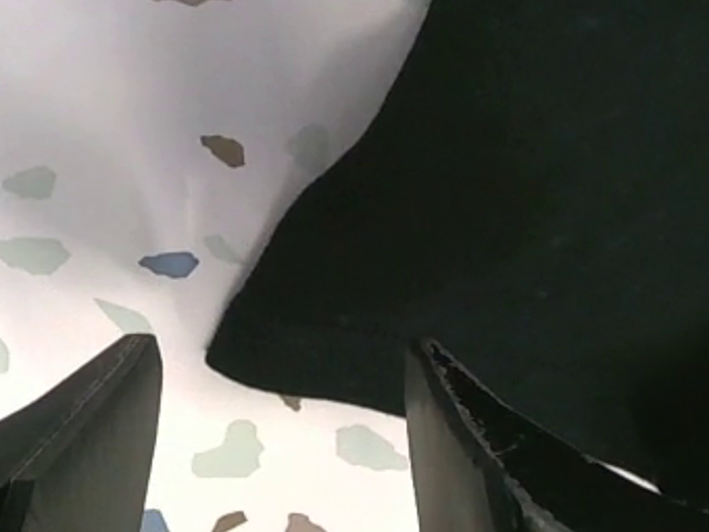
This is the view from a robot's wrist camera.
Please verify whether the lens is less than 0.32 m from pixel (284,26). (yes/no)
yes
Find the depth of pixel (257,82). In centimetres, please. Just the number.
13.8
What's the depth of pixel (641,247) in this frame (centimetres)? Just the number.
16.0
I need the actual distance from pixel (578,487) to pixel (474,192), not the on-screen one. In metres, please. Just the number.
0.077
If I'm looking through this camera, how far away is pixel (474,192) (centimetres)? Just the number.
15.2
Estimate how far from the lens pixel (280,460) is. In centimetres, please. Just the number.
19.3
